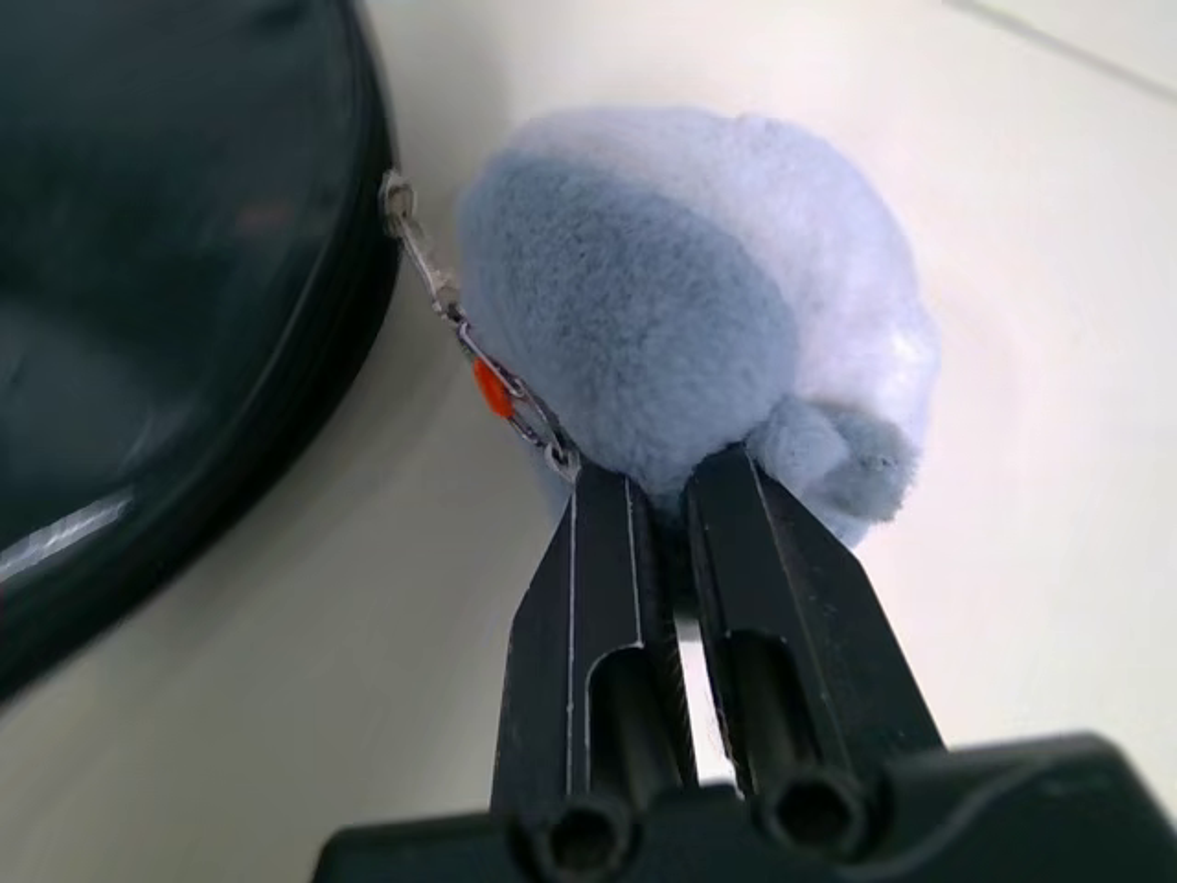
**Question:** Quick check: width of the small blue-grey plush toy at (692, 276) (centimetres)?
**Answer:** roughly 6.3 cm

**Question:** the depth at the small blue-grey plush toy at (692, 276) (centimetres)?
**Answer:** roughly 8.3 cm

